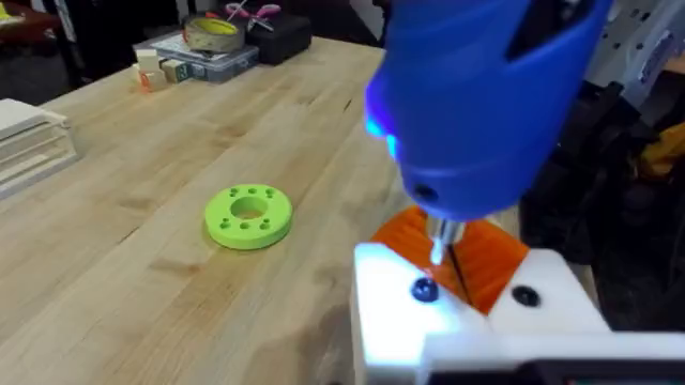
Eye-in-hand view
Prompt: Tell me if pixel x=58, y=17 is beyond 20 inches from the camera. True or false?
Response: true

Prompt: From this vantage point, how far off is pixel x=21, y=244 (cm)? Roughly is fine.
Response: Roughly 37 centimeters from the viewpoint.

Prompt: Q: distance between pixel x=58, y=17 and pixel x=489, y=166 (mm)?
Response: Close to 1649 millimeters.

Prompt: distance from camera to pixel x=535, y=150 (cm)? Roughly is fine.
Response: Roughly 10 centimeters.

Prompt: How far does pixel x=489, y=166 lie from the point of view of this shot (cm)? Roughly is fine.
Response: Pixel x=489, y=166 sits about 9 centimeters away.

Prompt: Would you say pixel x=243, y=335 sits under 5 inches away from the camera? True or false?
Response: false

